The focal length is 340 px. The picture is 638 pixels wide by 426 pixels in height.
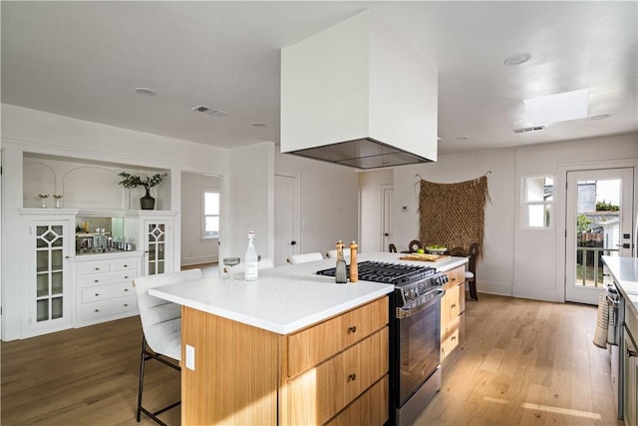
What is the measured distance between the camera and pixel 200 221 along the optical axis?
8.83 m

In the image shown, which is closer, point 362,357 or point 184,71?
point 362,357

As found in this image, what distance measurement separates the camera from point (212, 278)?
87.0 inches

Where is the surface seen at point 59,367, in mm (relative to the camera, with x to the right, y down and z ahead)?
(-2208, 1314, 2912)

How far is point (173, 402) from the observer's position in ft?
7.78

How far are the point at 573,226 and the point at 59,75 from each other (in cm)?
643

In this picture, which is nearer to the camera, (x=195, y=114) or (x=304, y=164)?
(x=195, y=114)

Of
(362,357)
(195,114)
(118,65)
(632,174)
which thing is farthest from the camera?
(632,174)

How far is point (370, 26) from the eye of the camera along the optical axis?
1896 mm

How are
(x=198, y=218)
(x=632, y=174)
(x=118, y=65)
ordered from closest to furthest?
1. (x=118, y=65)
2. (x=632, y=174)
3. (x=198, y=218)

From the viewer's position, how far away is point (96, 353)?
10.5 feet

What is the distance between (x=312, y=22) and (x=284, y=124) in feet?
2.11

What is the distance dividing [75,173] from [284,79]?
12.6 feet

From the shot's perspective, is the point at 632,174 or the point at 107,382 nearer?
the point at 107,382

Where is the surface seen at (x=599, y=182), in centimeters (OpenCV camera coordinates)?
(400, -44, 489)

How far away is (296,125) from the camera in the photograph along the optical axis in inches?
89.4

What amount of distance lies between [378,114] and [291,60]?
73 cm

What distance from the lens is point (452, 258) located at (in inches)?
134

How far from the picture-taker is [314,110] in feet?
7.09

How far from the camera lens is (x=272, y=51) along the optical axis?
236 cm

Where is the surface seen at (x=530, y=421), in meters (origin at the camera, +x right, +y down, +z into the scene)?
(1.35, 1.33, 2.19)

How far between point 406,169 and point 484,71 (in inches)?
159

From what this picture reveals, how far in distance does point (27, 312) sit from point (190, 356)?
3083mm
